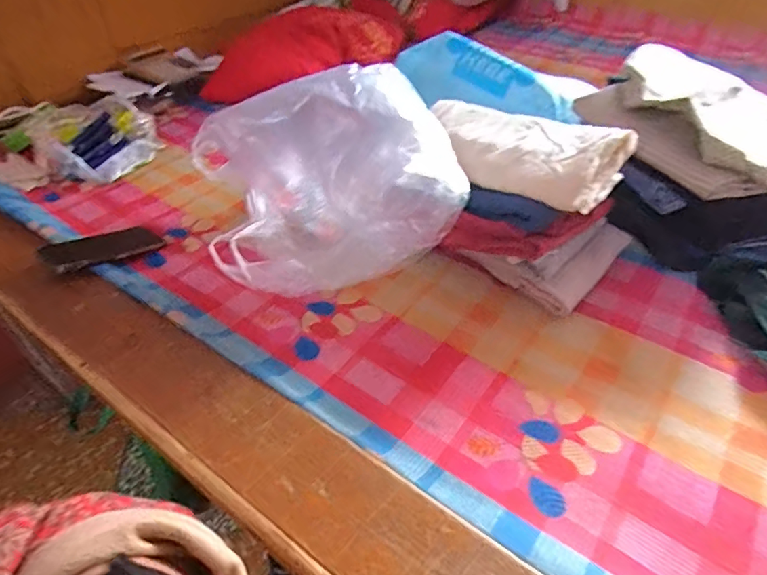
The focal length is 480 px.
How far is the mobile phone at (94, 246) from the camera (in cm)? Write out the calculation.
Opposite edges: (44, 262), (163, 238)
Actual span across the view ~ 18.6 cm
Apparent span = sqrt((163 - 44)**2 + (262 - 238)**2) = 121 px
Distance from the camera = focal length * actual span / apparent span = 480 * 18.6 / 121 = 73.8 cm
